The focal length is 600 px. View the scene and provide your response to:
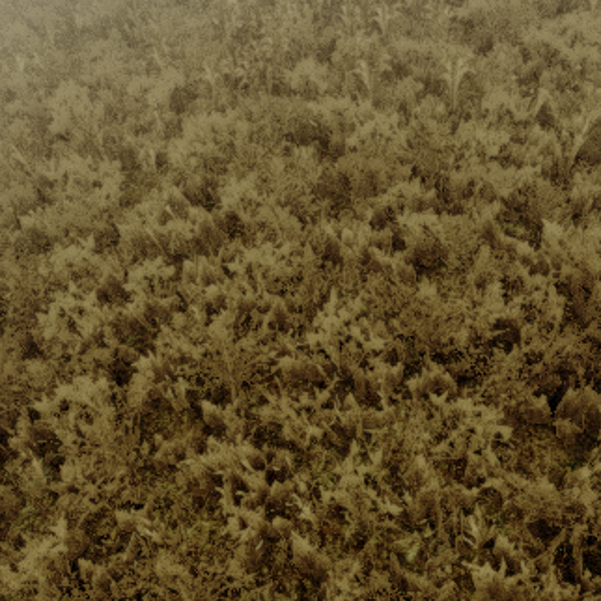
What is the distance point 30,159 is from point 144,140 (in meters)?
1.28

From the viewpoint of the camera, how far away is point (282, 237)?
16.3 ft

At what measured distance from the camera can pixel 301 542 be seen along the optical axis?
3.40 metres

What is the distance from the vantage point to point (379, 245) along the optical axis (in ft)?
16.3

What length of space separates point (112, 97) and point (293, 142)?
2.73m

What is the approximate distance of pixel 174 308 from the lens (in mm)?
5006

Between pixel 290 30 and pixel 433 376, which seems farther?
pixel 290 30

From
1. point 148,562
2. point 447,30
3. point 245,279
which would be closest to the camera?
point 148,562

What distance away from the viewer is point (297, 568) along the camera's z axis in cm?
358

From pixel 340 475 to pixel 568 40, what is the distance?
496cm

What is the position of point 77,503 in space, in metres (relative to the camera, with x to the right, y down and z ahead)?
(-1.43, 1.26, 3.80)

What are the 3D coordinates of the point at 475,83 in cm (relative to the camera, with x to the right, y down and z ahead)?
(183, -234, 633)

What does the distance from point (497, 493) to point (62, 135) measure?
21.2ft

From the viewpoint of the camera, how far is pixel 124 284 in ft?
16.1

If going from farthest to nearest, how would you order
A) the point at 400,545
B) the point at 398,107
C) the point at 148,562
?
the point at 398,107, the point at 400,545, the point at 148,562

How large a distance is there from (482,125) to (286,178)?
1890 millimetres

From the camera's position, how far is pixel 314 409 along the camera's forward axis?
14.0 feet

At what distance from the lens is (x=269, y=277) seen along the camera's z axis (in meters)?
4.78

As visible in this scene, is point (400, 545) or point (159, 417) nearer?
point (400, 545)

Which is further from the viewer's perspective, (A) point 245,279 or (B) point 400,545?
(A) point 245,279

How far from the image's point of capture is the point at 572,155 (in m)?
5.28

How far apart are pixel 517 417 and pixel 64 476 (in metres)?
2.94

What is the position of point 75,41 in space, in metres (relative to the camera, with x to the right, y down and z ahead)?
(-3.61, -4.15, 8.92)
